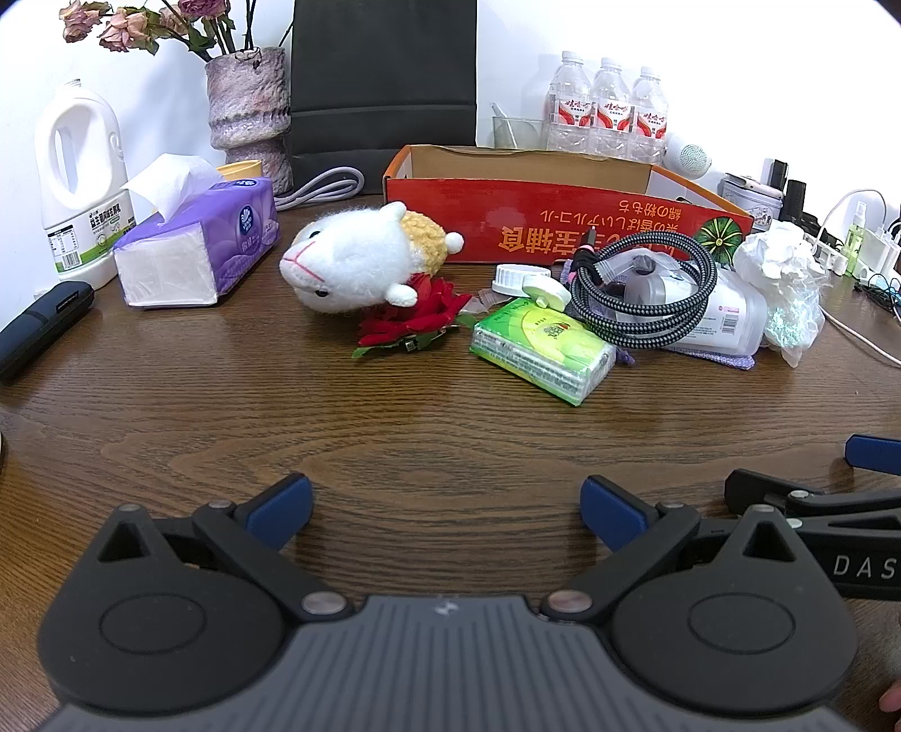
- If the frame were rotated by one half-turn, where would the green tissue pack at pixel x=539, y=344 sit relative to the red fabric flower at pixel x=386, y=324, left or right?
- left
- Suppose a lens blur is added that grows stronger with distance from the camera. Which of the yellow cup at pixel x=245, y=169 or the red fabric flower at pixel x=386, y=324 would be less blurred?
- the red fabric flower
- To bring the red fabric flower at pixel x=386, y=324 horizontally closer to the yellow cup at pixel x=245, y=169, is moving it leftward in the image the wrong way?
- no
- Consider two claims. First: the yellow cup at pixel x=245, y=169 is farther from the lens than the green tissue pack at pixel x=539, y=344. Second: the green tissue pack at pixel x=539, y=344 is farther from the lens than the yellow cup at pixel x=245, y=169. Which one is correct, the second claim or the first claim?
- the first claim
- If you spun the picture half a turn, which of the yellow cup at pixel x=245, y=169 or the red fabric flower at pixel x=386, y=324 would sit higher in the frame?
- the red fabric flower
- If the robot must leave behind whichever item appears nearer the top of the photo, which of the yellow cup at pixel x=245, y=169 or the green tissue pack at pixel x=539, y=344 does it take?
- the green tissue pack
